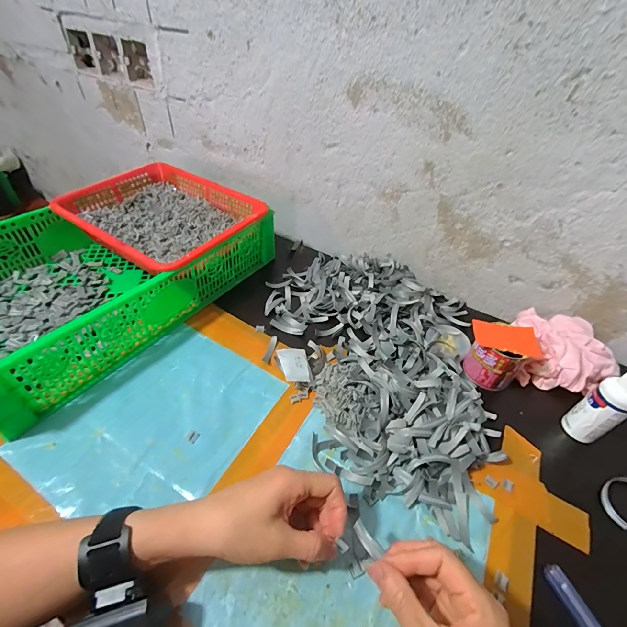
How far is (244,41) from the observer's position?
0.538 meters

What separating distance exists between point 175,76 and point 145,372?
0.561 meters

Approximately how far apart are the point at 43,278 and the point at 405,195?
59.5 cm

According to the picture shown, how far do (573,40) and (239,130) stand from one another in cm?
51.0

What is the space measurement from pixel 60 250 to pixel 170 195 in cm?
21.1

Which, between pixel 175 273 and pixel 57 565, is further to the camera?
pixel 175 273

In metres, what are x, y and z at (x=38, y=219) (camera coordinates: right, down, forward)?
(-0.441, -0.150, 0.540)

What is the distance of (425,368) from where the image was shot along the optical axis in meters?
0.469

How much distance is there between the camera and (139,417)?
397 mm

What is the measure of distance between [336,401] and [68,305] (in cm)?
41.7

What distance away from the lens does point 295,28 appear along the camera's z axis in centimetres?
48.8

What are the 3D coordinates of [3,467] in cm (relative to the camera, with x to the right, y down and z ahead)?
(-32.3, 16.1, 35.1)

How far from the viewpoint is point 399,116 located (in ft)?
1.591

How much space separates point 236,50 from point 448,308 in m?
0.556

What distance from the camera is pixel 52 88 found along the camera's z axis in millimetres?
857

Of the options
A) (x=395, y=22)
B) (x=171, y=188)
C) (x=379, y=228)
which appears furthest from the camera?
(x=171, y=188)

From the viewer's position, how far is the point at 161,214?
625 mm

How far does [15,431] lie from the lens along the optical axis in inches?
14.47

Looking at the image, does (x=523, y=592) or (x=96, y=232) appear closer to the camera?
(x=523, y=592)

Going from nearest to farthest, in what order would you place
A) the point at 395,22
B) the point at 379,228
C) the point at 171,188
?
1. the point at 395,22
2. the point at 379,228
3. the point at 171,188

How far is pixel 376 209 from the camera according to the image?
58.6cm

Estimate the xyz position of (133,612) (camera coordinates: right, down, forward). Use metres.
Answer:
(-0.130, 0.216, 0.243)

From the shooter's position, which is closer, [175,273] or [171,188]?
[175,273]
